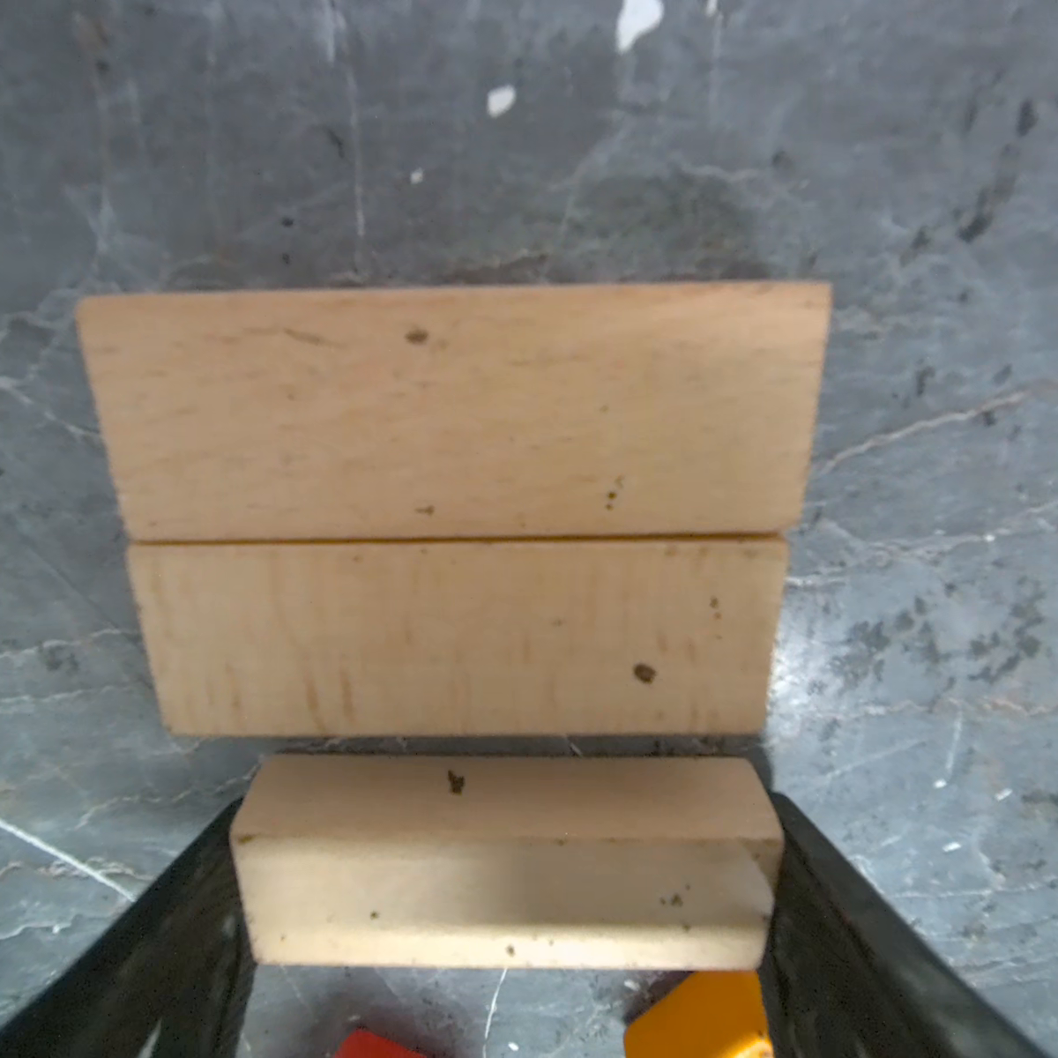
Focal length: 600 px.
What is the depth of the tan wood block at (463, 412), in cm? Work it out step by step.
Actual size ~ 7.4 cm
Edges: (100, 419), (815, 406)
Size in the image = sqrt((815 - 100)**2 + (419 - 406)**2) = 715 px
Depth = focal length * actual size / size in the image = 600 * 7.4 / 715 = 6.2 cm
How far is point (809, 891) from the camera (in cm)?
7.9
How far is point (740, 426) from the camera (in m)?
0.062
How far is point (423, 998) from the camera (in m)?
0.111
